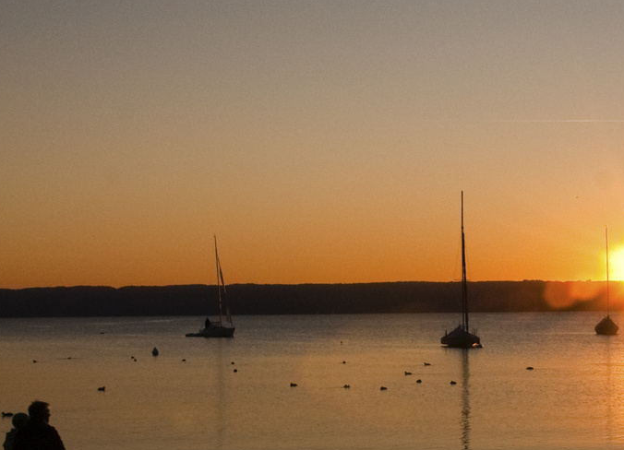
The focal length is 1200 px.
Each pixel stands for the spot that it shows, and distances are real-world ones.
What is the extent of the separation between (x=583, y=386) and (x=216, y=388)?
68.9 feet

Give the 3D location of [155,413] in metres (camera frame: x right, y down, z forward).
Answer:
(-6.56, 7.90, 49.54)

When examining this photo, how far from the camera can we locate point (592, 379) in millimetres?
76433

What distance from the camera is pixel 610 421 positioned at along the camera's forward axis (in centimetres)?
4567

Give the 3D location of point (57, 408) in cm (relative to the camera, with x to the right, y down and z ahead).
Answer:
(-1129, 815, 5230)

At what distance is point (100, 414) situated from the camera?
48.9 meters

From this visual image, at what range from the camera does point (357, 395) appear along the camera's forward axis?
6126 cm

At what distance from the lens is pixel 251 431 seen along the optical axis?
41.7 m

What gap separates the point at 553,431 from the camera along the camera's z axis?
138 feet

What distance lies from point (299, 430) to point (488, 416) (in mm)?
9917

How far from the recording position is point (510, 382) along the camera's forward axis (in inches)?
2838

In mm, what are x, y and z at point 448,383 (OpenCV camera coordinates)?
(8121, 9449, 71294)

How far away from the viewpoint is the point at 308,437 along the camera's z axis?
3924cm

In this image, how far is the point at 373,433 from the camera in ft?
133
